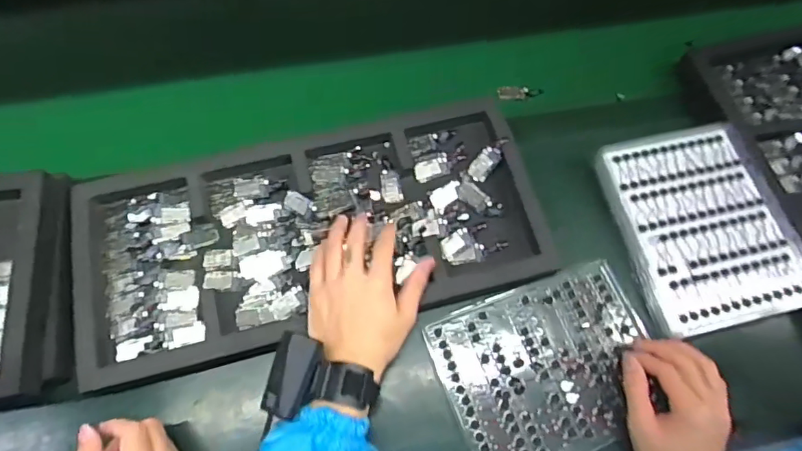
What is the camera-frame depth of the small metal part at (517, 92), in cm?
66.6
